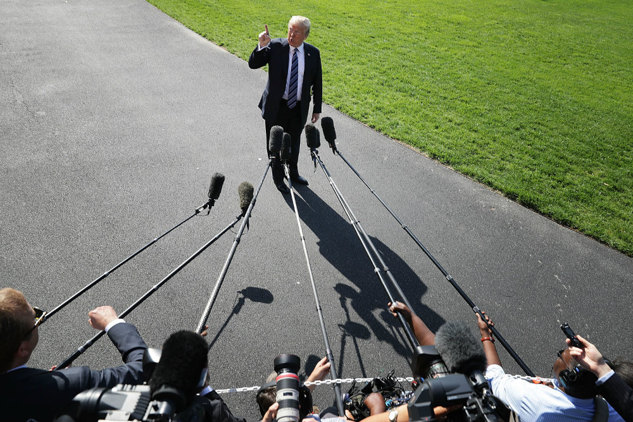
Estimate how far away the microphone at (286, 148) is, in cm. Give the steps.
Edges: (286, 132), (284, 161)
Real size across the view: about 34.8 cm
Size in pixels = sqrt((286 - 284)^2 + (161 - 132)^2) = 29 px
Focal length: about 400 px
Distance = focal length * real size / size in pixels = 400 * 34.8 / 29 = 480.0 cm
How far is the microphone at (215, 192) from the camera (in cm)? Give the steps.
Edges: (219, 172), (209, 207)
Real size across the view: about 36.1 cm
Size in pixels = sqrt((219 - 209)^2 + (207 - 172)^2) = 36 px
Distance = focal length * real size / size in pixels = 400 * 36.1 / 36 = 401.1 cm
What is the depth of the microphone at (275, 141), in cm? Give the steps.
Edges: (277, 125), (274, 157)
Real size across the view: about 35.0 cm
Size in pixels = sqrt((277 - 274)^2 + (157 - 125)^2) = 32 px
Distance = focal length * real size / size in pixels = 400 * 35.0 / 32 = 437.5 cm
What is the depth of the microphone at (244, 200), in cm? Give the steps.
Edges: (240, 183), (244, 214)
Real size across the view: about 32.6 cm
Size in pixels = sqrt((244 - 240)^2 + (214 - 183)^2) = 31 px
Distance = focal length * real size / size in pixels = 400 * 32.6 / 31 = 420.6 cm
